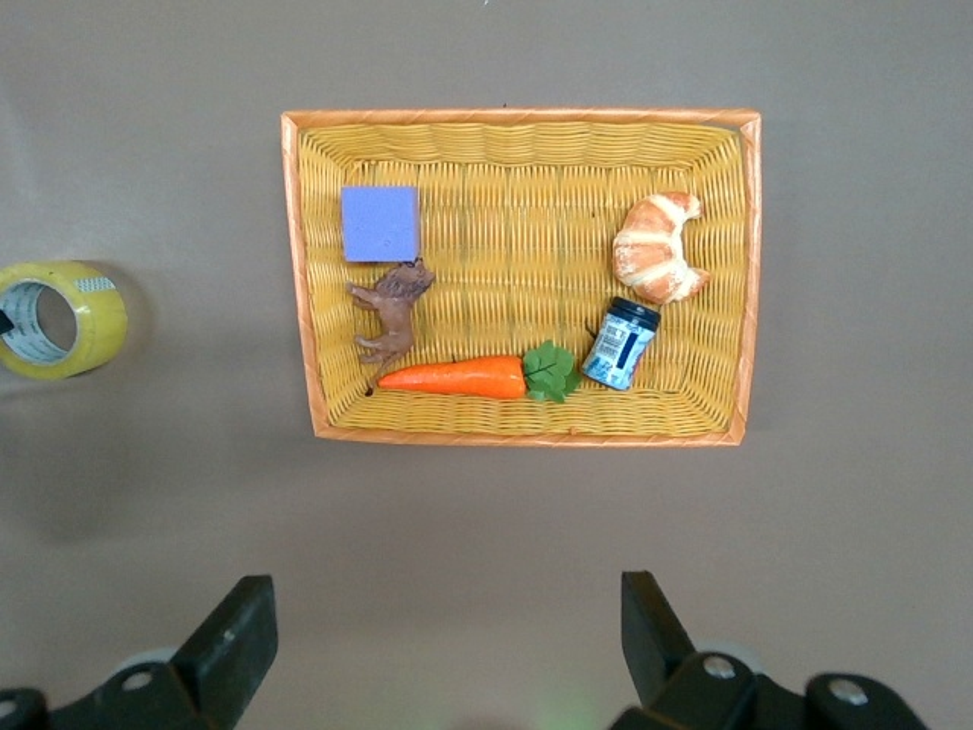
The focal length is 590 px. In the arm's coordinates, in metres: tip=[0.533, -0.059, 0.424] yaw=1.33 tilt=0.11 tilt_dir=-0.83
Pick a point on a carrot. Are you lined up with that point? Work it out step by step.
Carrot: at (455, 376)
Spot straight below the gripper: (500, 340)
Gap right in the image ≈ -0.042 m
Gap up in the image ≈ -0.031 m
Image right, in the arm's axes = (cos(yaw), sin(yaw)) = (cos(1.33), sin(1.33)) = (0.238, 0.971)
Image up, in the arm's axes = (-sin(yaw), cos(yaw)) = (-0.971, 0.238)
Move = gap right × image right + gap up × image up = -0.042 × (0.238, 0.971) + (-0.031) × (-0.971, 0.238) = (0.020, -0.048) m
Goal = tip + move = (0.533, -0.059) + (0.020, -0.048) = (0.553, -0.107) m
Length of the move = √(0.020² + (-0.048)²) = 0.052 m
Lined up (within 0.02 m)? 0.052 ≥ 0.02, so no
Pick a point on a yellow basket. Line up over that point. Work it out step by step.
Yellow basket: at (313, 274)
Spot straight below the gripper: (500, 340)
Gap right in the image ≈ -0.158 m
Gap up in the image ≈ 0.068 m
Image right, in the arm's axes = (cos(yaw), sin(yaw)) = (cos(1.33), sin(1.33)) = (0.238, 0.971)
Image up, in the arm's axes = (-sin(yaw), cos(yaw)) = (-0.971, 0.238)
Move = gap right × image right + gap up × image up = -0.158 × (0.238, 0.971) + 0.068 × (-0.971, 0.238) = (-0.104, -0.137) m
Goal = tip + move = (0.533, -0.059) + (-0.104, -0.137) = (0.429, -0.196) m
Length of the move = √((-0.104)² + (-0.137)²) = 0.172 m
Lined up already (within 0.02 m)? 0.172 ≥ 0.02, so no
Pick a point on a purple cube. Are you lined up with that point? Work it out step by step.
Purple cube: at (380, 224)
Spot straight below the gripper: (500, 340)
Gap right in the image ≈ -0.095 m
Gap up in the image ≈ 0.110 m
Image right, in the arm's axes = (cos(yaw), sin(yaw)) = (cos(1.33), sin(1.33)) = (0.238, 0.971)
Image up, in the arm's axes = (-sin(yaw), cos(yaw)) = (-0.971, 0.238)
Move = gap right × image right + gap up × image up = -0.095 × (0.238, 0.971) + 0.110 × (-0.971, 0.238) = (-0.129, -0.066) m
Goal = tip + move = (0.533, -0.059) + (-0.129, -0.066) = (0.404, -0.125) m
Length of the move = √((-0.129)² + (-0.066)²) = 0.145 m
Lined up (within 0.02 m)? 0.145 ≥ 0.02, so no
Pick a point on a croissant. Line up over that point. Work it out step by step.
Croissant: at (659, 248)
Spot straight below the gripper: (500, 340)
Gap right in the image ≈ 0.140 m
Gap up in the image ≈ 0.086 m
Image right, in the arm's axes = (cos(yaw), sin(yaw)) = (cos(1.33), sin(1.33)) = (0.238, 0.971)
Image up, in the arm's axes = (-sin(yaw), cos(yaw)) = (-0.971, 0.238)
Move = gap right × image right + gap up × image up = 0.140 × (0.238, 0.971) + 0.086 × (-0.971, 0.238) = (-0.050, 0.156) m
Goal = tip + move = (0.533, -0.059) + (-0.050, 0.156) = (0.483, 0.097) m
Length of the move = √((-0.050)² + 0.156²) = 0.164 m
Lined up already (within 0.02 m)? 0.164 ≥ 0.02, so no
